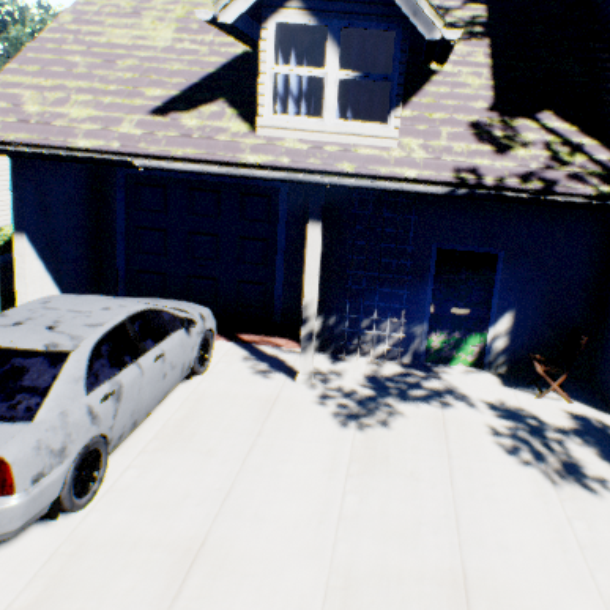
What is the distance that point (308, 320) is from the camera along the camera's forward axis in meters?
8.06

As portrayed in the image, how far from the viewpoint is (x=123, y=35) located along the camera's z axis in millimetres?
9284

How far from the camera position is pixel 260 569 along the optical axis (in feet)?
16.7

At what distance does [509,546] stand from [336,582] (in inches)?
71.5

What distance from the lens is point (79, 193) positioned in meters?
10.2

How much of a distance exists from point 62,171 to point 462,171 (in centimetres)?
721

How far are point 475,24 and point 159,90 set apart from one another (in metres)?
6.04

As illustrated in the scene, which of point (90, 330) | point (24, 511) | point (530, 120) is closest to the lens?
point (24, 511)

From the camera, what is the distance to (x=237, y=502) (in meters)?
5.92

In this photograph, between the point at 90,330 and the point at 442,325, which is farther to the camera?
the point at 442,325

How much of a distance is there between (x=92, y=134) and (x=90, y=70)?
1.81 meters

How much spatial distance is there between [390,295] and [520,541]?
4.37 meters

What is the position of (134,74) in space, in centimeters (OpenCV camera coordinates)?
(-283, -392, 855)

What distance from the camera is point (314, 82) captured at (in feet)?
24.0

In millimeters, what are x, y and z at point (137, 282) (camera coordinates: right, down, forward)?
(-3424, -554, 11302)

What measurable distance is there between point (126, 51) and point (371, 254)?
5.65 metres

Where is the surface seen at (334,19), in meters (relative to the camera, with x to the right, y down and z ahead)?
(0.42, -4.08, 6.73)

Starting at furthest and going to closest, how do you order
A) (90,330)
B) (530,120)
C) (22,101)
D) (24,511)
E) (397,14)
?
(22,101) > (530,120) > (397,14) > (90,330) > (24,511)

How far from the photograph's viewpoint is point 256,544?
212 inches

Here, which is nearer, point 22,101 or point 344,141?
point 344,141

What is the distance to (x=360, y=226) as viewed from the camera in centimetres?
866

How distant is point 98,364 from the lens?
5980mm

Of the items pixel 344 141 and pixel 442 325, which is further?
pixel 442 325
